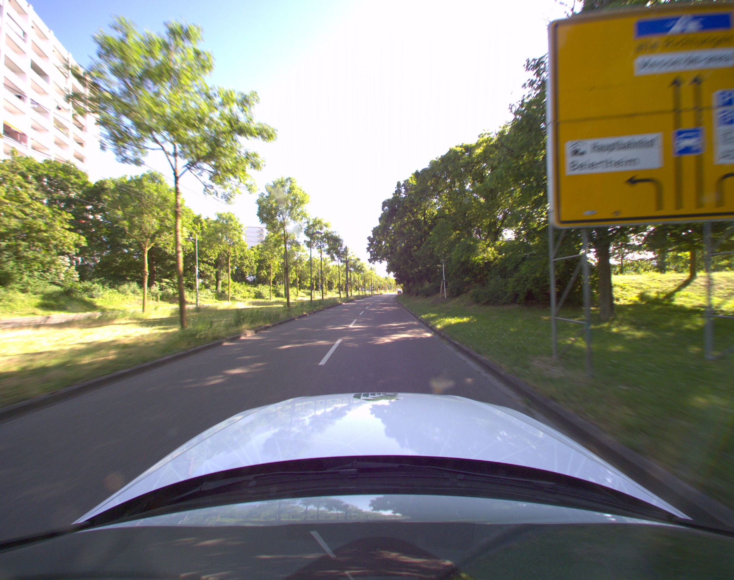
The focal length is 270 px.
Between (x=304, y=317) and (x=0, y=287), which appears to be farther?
(x=0, y=287)

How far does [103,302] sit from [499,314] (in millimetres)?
32905

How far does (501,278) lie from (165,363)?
48.8ft

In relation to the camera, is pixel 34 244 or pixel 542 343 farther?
pixel 34 244

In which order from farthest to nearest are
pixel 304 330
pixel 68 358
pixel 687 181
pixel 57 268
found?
pixel 57 268
pixel 304 330
pixel 68 358
pixel 687 181

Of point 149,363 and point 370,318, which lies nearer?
point 149,363

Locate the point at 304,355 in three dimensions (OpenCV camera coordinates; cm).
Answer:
(-161, 158, 654)

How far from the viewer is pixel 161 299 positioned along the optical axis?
105ft

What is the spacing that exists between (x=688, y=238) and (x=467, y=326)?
6.90 meters

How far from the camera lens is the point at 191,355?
6645 millimetres

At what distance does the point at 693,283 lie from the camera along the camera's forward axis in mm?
14251

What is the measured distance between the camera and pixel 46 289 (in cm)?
2174

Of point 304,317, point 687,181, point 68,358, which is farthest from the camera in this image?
point 304,317

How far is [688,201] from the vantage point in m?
3.79

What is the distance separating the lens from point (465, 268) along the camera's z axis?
17719mm

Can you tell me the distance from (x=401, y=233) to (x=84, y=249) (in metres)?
29.6

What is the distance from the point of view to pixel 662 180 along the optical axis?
151 inches

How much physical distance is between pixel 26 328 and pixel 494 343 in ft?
57.2

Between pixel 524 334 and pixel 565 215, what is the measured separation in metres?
3.83

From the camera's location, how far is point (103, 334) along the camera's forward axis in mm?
9803

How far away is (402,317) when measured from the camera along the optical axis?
15.6m

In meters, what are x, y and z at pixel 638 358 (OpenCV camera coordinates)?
(4.38, 1.14, 4.51)

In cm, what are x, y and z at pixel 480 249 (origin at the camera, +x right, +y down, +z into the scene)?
(667, -238, 1692)
